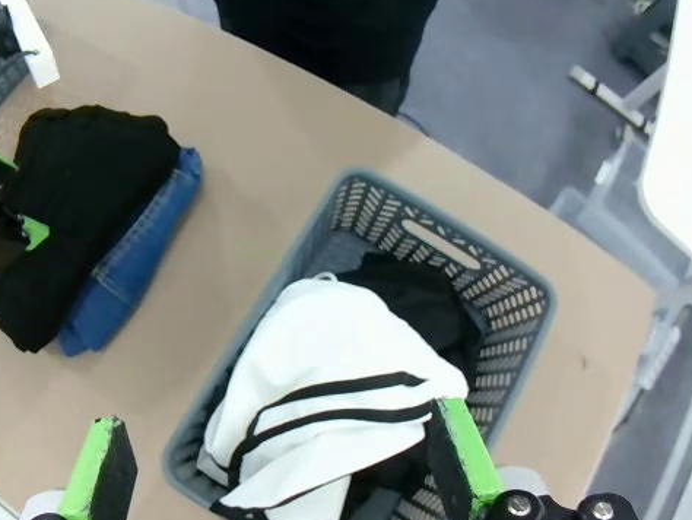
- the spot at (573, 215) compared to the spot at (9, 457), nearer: The spot at (9, 457).
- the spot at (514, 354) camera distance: 45.8 centimetres.
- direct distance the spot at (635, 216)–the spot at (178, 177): 158.6 centimetres.
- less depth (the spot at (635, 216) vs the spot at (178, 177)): The spot at (178, 177).
